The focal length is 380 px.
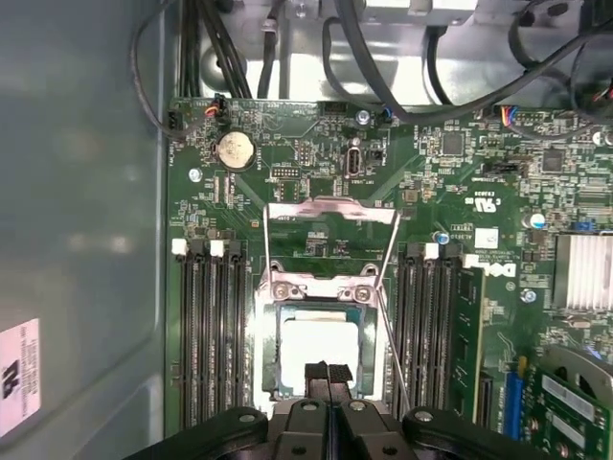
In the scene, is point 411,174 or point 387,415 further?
point 411,174

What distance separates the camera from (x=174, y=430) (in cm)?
22.8

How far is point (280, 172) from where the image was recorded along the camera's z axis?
221 mm

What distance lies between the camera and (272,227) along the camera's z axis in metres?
0.221

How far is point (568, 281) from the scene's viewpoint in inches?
8.38

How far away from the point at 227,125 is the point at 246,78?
37mm

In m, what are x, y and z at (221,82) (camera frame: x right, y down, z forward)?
(-0.052, -0.094, 0.233)

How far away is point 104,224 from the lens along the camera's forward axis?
16.0 cm

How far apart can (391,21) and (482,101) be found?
92 millimetres

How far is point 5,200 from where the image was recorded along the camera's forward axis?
0.345 ft

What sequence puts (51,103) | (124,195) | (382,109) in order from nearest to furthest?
(51,103), (124,195), (382,109)

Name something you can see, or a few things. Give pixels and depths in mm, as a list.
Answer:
- green motherboard (316, 144): 220 mm
- cpu (316, 348): 217 mm

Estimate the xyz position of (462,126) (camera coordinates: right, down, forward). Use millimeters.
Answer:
(91, -63, 219)

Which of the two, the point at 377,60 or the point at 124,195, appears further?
the point at 377,60

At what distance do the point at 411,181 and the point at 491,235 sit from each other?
0.057 meters

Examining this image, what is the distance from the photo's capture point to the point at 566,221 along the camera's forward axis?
22.1cm

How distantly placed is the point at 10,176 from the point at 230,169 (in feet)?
0.398

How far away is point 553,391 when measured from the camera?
188mm
